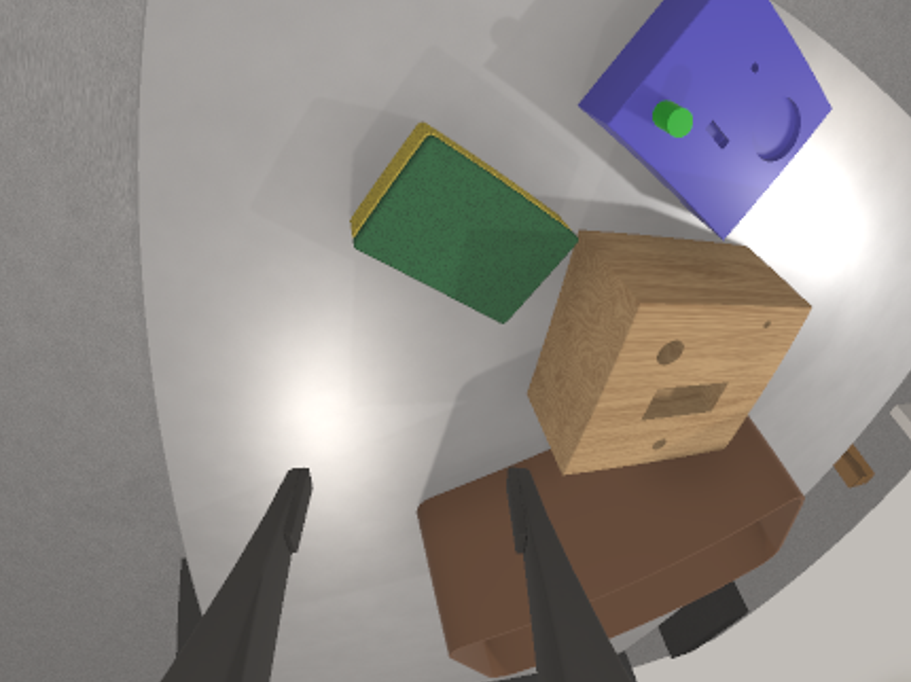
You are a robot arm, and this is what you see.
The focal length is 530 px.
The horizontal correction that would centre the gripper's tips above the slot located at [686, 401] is 21.1 cm.
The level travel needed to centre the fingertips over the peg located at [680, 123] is 14.2 cm.
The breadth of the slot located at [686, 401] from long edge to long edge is 2.5 cm.
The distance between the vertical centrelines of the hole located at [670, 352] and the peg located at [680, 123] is 11.0 cm.
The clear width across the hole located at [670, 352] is 1.6 cm.
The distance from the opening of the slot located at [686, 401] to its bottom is 1.6 cm.
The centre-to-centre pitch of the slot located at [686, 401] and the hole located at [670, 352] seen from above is 4.9 cm.
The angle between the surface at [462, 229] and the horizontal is 0°.
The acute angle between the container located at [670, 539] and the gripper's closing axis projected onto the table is 21°.
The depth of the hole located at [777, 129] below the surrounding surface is 0.4 cm.
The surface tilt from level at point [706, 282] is 90°.
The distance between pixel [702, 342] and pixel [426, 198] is 15.7 cm.
